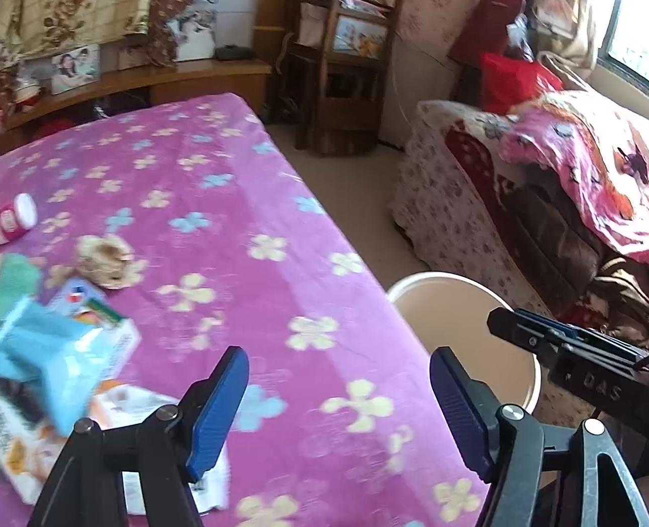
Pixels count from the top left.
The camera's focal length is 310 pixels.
purple flowered table (x, y):
248,208
crumpled brown paper ball position in the image:
105,253
